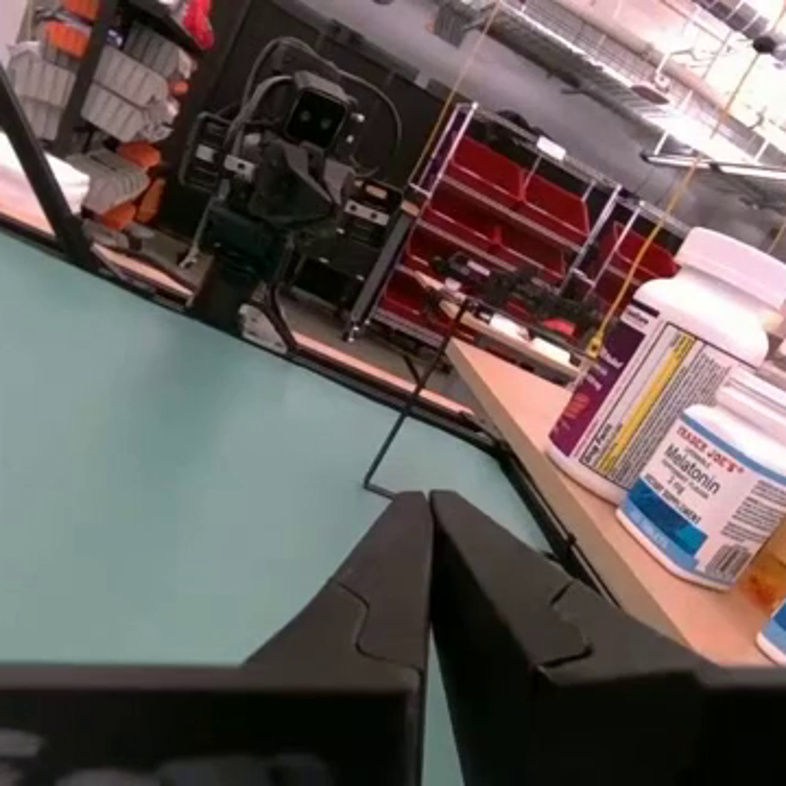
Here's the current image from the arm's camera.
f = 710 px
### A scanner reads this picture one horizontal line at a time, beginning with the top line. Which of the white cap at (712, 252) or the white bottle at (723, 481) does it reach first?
the white cap

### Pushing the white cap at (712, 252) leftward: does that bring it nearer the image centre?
yes

